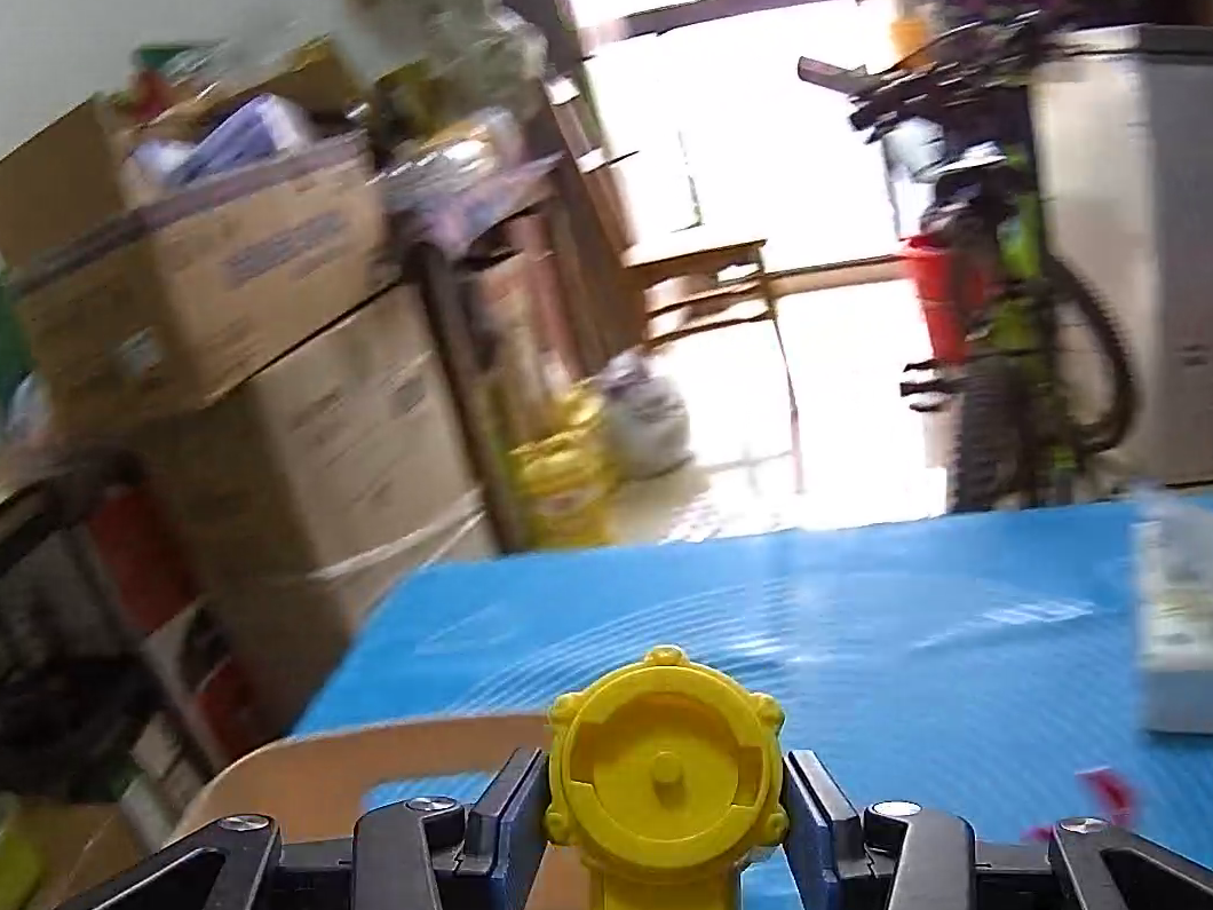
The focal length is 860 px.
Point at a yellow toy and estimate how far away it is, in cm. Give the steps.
Location: (668, 766)
Edges: (547, 827), (785, 827)
Size in pixels = 785 - 547 = 238 px
Physical size ≈ 3.4 cm
Depth = focal length × physical size / size in pixels = 860 × 3.4 / 238 = 12.3 cm
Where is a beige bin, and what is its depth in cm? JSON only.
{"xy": [312, 782], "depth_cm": 35.3}
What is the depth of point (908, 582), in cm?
55.7
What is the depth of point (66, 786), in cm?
92.7
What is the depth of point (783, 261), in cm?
309.2
